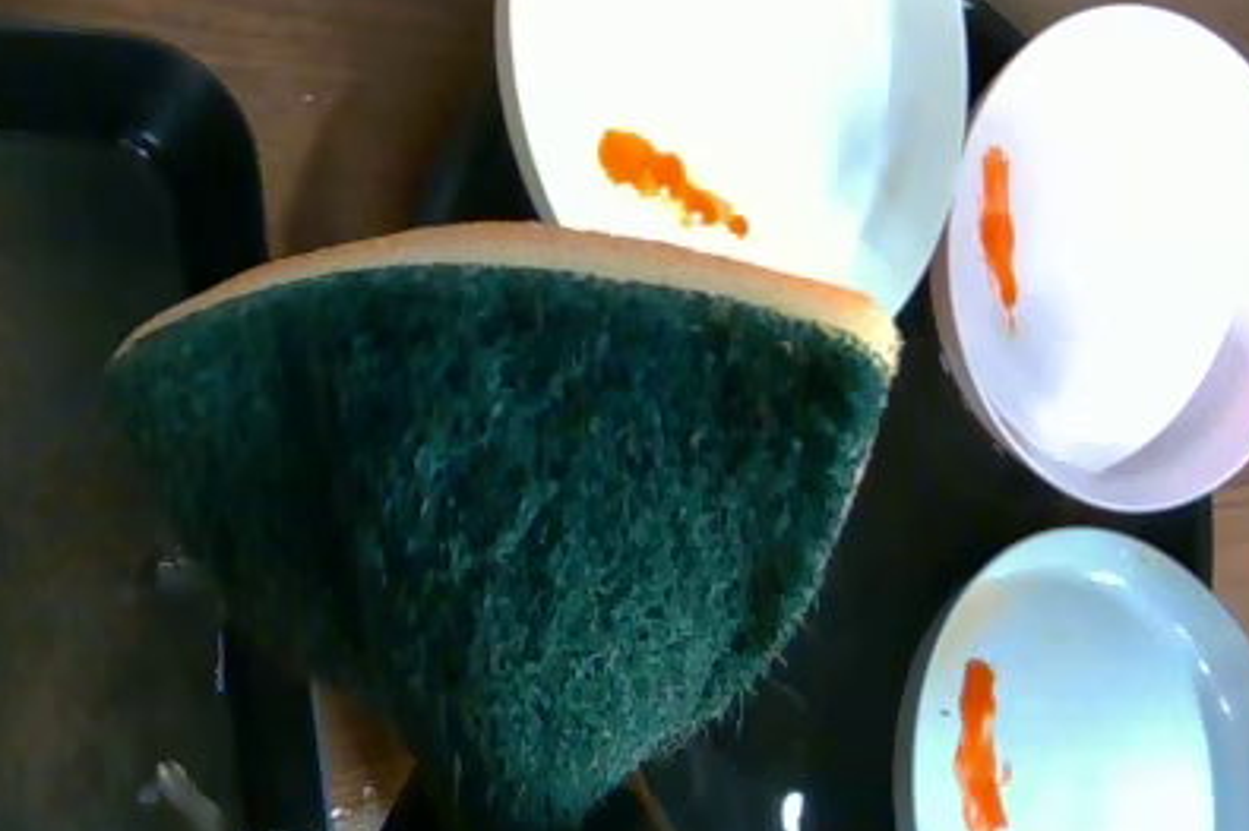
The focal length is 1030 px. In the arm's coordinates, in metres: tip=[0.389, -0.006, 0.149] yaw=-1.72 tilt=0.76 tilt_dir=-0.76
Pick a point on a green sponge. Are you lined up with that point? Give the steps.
Green sponge: at (504, 516)
Where the gripper would land if lowered vertically: (198, 639)
Error right in the image ≈ -0.015 m, ignoring height (the point only appears right of the landing spot because of the viewpoint)
Error up in the image ≈ 0.022 m
Image right, in the arm's axes = (cos(yaw), sin(yaw)) = (cos(-1.72), sin(-1.72)) = (-0.149, -0.989)
Image up, in the arm's axes = (-sin(yaw), cos(yaw)) = (0.989, -0.149)
Move = error right · image right + error up · image up = -0.015 · (-0.149, -0.989) + 0.022 · (0.989, -0.149) = (0.024, 0.012) m
Goal = tip + move = (0.389, -0.006) + (0.024, 0.012) = (0.413, 0.006) m
Length of the move = √(0.024² + 0.012²) = 0.027 m
Lined up (within 0.02 m)? 0.027 ≥ 0.02, so no
